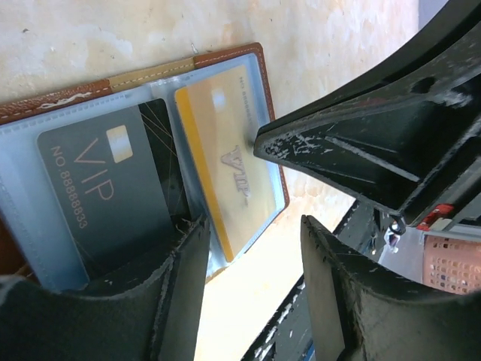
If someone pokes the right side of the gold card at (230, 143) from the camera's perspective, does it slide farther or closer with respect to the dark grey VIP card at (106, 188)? closer
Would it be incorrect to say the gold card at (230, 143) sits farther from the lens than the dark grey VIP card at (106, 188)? no
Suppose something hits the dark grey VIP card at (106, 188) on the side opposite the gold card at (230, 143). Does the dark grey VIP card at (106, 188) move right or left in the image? right
